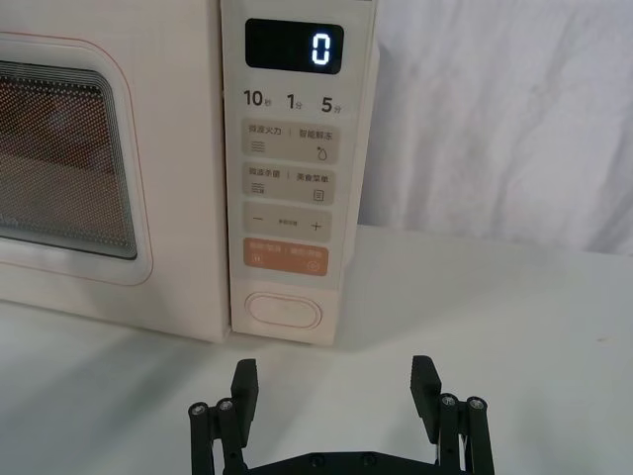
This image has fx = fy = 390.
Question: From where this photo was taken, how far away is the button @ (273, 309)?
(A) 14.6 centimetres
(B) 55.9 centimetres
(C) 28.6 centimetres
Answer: C

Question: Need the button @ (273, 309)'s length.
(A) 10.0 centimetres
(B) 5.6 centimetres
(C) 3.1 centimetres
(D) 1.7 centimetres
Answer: B

